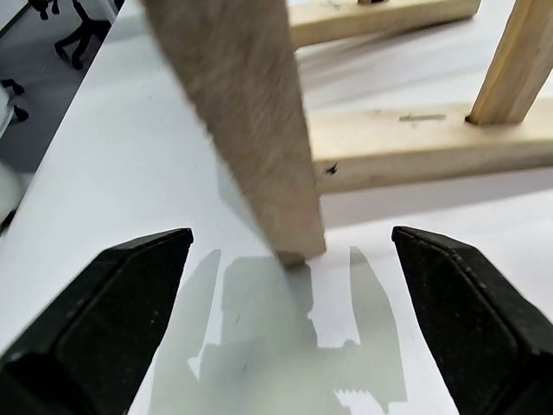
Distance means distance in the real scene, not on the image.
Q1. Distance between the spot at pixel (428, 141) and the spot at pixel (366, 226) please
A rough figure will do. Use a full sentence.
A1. As the crow flies, the spot at pixel (428, 141) to the spot at pixel (366, 226) is 53 mm.

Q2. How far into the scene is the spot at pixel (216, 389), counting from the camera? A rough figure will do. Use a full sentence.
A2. The spot at pixel (216, 389) sits 110 mm from the camera.

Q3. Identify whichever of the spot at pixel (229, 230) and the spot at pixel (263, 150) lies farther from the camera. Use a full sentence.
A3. Checking the spot at pixel (229, 230) against the spot at pixel (263, 150), the farther from the camera turns out to be the spot at pixel (229, 230).

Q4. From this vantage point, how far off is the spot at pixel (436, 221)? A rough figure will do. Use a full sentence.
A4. The distance from the camera to the spot at pixel (436, 221) is 138 mm.

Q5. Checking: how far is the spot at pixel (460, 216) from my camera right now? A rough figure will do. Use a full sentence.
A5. The depth of the spot at pixel (460, 216) is 139 mm.

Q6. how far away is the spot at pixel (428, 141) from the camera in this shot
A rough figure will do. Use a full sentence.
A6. The spot at pixel (428, 141) appears at a camera distance of 134 mm.

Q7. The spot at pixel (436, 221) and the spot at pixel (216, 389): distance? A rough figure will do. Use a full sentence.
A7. The vector from the spot at pixel (436, 221) to the spot at pixel (216, 389) has a length of 132 mm.

